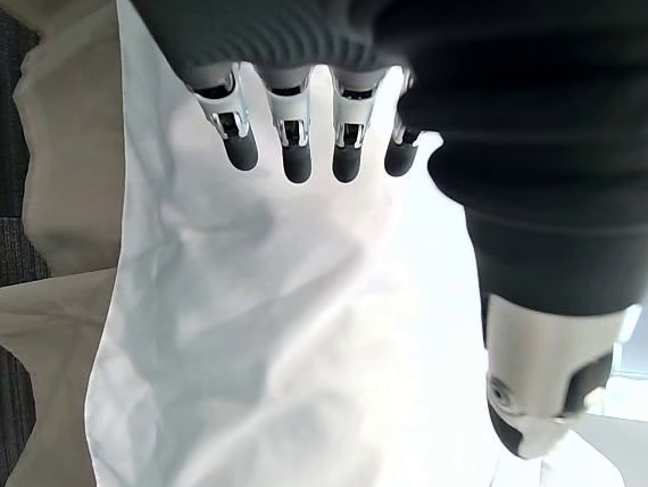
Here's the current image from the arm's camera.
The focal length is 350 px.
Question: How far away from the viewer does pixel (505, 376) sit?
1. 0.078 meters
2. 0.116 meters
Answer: 1

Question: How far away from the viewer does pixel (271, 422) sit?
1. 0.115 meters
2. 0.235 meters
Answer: 2

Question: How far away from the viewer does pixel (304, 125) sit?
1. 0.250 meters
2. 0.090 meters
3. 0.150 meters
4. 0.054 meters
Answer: 3

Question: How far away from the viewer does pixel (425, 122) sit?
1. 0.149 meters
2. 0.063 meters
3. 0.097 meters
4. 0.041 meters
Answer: 2

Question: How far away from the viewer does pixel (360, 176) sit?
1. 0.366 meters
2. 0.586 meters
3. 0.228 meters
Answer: 3

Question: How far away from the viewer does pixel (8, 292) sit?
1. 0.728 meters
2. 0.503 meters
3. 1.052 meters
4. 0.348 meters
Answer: 4

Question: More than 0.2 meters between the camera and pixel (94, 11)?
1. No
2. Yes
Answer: 2

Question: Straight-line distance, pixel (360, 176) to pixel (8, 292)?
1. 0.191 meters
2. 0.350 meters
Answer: 2

